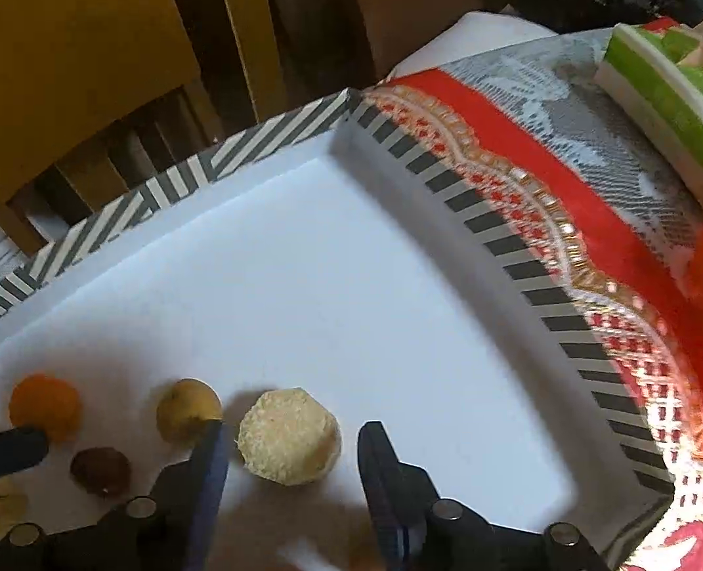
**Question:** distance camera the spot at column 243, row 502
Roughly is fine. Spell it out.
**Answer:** Five inches.

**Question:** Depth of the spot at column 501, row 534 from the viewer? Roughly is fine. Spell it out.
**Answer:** Three inches.

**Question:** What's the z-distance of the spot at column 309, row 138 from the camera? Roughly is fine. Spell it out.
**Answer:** Seven inches.

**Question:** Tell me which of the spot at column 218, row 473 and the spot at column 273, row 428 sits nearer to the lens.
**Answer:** The spot at column 218, row 473.

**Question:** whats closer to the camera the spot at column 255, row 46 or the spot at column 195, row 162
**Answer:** The spot at column 195, row 162.

